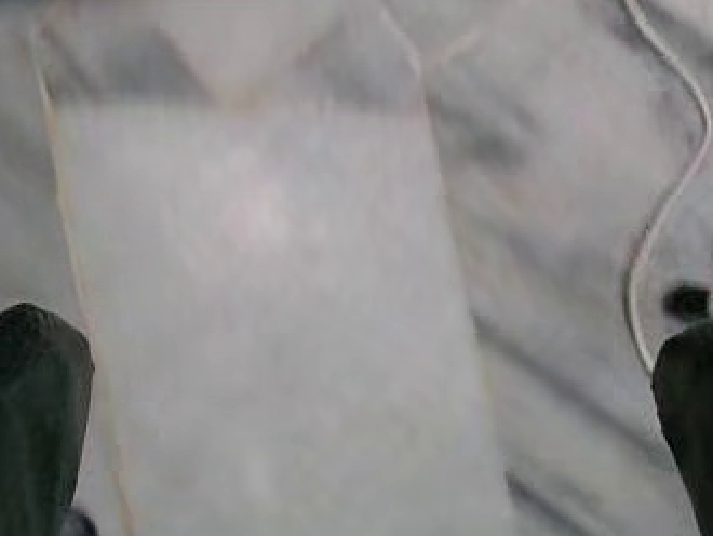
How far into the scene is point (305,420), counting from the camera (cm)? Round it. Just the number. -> 66
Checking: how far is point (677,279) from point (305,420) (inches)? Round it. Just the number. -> 13
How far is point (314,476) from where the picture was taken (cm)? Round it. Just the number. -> 66
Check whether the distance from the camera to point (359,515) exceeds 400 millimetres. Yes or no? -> yes
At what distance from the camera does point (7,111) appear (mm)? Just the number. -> 631
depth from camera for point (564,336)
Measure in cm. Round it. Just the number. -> 72
